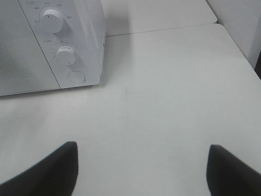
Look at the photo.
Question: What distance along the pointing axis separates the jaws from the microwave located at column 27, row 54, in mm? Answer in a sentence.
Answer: Looking down the gripper's axis, the fingertips are behind the microwave located at column 27, row 54 by 357 millimetres.

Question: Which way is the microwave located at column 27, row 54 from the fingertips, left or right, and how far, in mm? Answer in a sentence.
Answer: The left/right gap between the gripper fingers and the microwave located at column 27, row 54 measures 225 millimetres to the left.

